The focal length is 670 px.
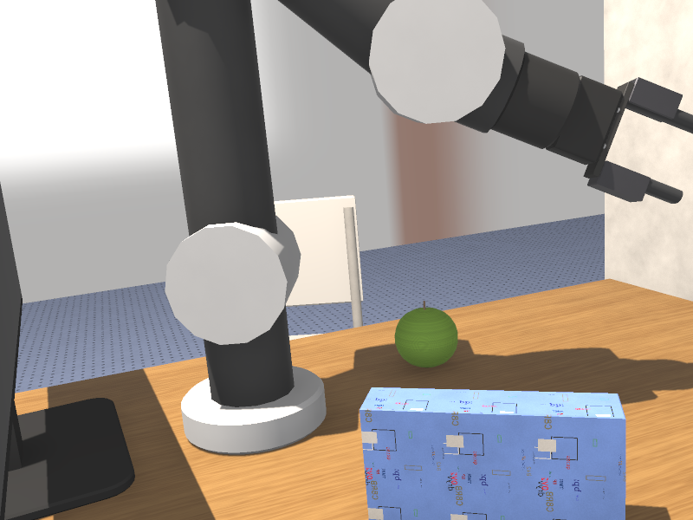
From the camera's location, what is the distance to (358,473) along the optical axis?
0.56m

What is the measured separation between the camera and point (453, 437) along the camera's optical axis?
17.87 inches

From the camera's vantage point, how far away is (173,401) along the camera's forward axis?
29.47 inches

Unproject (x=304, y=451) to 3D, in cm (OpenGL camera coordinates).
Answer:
(-3.8, -17.4, -61.1)

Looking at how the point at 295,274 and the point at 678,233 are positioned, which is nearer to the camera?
the point at 295,274

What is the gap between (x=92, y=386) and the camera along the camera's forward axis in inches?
32.05

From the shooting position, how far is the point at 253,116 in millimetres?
596

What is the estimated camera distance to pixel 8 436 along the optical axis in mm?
454

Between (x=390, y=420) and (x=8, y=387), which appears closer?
(x=390, y=420)

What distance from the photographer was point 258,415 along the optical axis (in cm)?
61.2

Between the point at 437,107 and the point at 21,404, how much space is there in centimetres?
58.6

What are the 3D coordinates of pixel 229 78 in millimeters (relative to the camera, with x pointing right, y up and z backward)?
(-101, 156, -576)

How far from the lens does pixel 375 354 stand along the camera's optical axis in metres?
0.84

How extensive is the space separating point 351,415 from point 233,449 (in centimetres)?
12.7

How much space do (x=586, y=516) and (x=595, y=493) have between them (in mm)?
18

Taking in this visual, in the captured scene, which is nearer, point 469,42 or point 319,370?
point 469,42

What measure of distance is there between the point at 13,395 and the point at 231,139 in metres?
0.28

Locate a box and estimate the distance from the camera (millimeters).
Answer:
(493, 455), 450 millimeters
